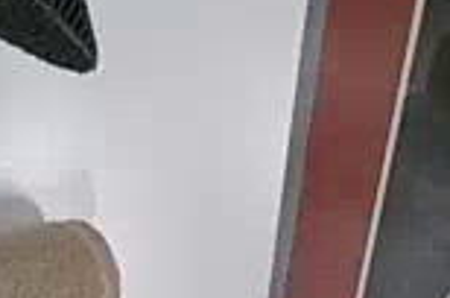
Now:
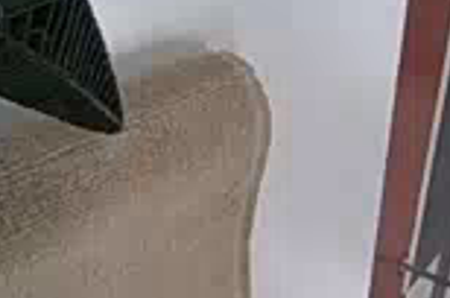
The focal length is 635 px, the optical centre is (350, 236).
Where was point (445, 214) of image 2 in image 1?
out of view
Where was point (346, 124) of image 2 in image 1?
out of view
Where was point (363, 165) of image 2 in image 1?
out of view
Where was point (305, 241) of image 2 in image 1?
out of view
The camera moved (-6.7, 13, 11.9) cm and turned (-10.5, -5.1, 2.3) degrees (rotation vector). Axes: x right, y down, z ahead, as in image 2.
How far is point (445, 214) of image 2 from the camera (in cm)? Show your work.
Same point in image 1: out of view, so can't triangulate
Depth by eye ~ 425.4 cm
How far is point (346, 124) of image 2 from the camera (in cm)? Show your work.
Same point in image 1: out of view, so can't triangulate
Depth by eye ~ 47.2 cm
